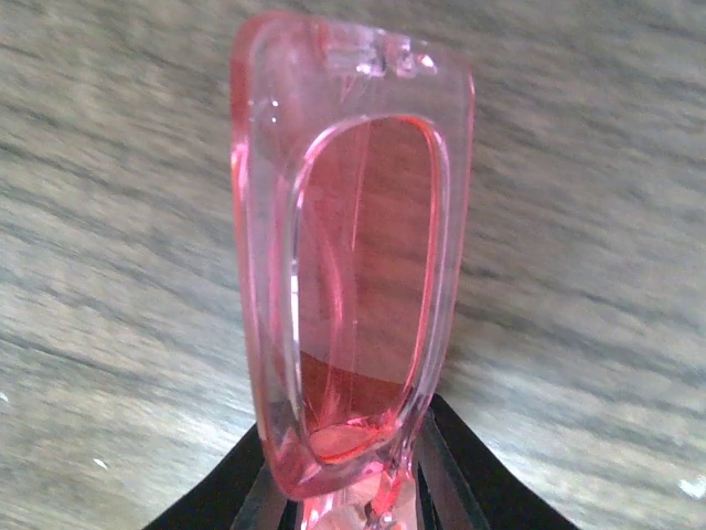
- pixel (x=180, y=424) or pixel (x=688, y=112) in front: Pixel (x=688, y=112).
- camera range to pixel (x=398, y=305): 8.9 centimeters.
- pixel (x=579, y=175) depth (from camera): 7.7 centimeters.
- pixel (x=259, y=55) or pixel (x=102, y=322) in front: Pixel (x=259, y=55).
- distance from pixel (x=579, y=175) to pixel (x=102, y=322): 10.5 centimeters.
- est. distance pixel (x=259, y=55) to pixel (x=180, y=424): 8.6 centimeters.
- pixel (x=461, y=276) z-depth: 8.6 centimeters.
